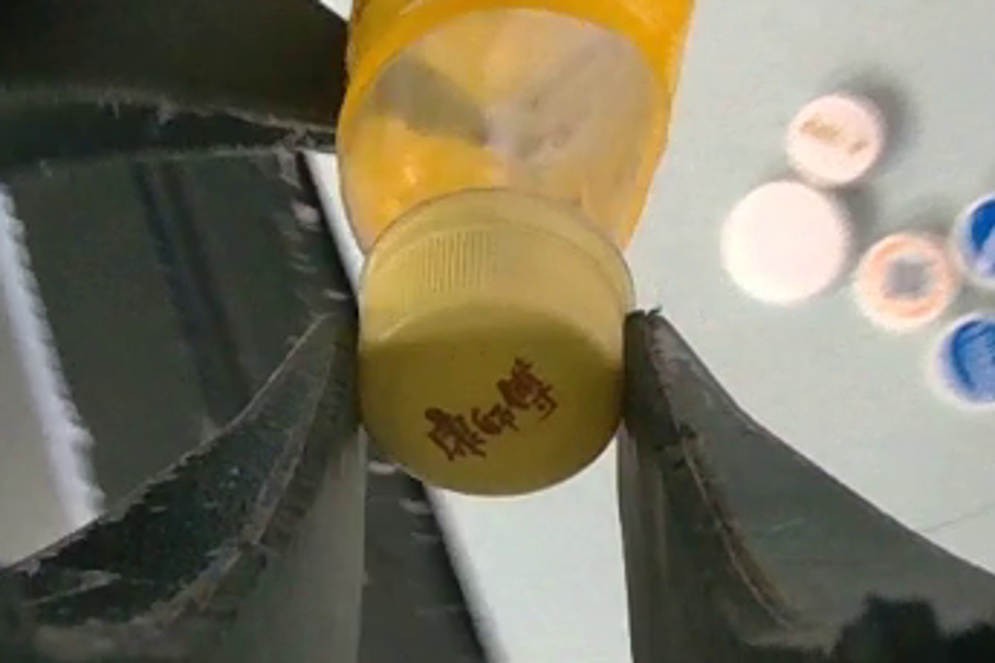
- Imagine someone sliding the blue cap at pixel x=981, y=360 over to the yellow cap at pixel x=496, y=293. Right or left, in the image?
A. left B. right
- A
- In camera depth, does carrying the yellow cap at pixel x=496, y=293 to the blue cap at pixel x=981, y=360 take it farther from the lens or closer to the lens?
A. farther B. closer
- A
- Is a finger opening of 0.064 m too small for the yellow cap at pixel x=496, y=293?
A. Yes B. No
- B
